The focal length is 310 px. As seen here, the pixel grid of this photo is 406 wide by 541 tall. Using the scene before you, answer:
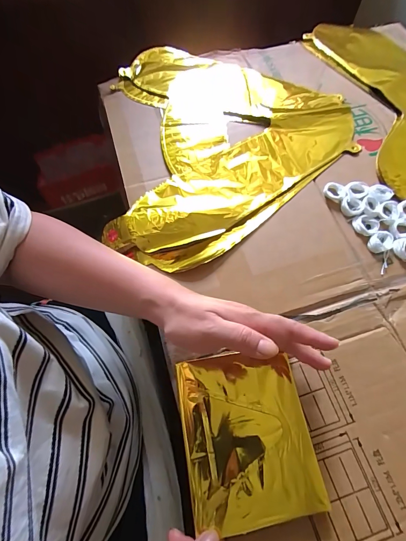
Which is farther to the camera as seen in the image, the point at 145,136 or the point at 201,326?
the point at 145,136

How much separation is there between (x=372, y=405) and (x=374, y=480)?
6.4 centimetres

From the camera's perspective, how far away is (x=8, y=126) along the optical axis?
3.402 ft

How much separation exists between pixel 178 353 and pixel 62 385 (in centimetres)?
11.9

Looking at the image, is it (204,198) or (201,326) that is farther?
(204,198)

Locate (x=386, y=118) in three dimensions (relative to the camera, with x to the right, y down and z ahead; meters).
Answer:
(0.288, -0.239, 0.483)

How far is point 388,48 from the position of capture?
566 millimetres

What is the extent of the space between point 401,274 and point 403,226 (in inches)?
2.61

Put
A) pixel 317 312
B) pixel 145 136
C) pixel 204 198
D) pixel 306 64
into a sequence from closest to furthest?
pixel 317 312, pixel 204 198, pixel 145 136, pixel 306 64

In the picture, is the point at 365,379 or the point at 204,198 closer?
the point at 365,379

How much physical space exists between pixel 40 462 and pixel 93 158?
888 millimetres

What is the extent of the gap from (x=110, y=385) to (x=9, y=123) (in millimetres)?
1041

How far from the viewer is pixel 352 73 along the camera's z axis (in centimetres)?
53.9

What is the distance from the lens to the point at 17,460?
0.23 m

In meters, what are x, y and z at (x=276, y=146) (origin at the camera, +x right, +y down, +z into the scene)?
(0.106, -0.179, 0.443)

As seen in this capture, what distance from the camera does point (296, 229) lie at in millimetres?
389

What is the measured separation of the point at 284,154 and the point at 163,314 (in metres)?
0.30

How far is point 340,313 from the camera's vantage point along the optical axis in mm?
348

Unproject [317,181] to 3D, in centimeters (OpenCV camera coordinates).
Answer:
(15.9, -12.4, 42.7)

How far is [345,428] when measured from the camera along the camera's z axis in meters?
0.30

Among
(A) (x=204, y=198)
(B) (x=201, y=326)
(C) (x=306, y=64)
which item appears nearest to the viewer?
(B) (x=201, y=326)

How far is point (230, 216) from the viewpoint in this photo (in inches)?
15.74

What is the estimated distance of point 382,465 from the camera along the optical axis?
289 mm
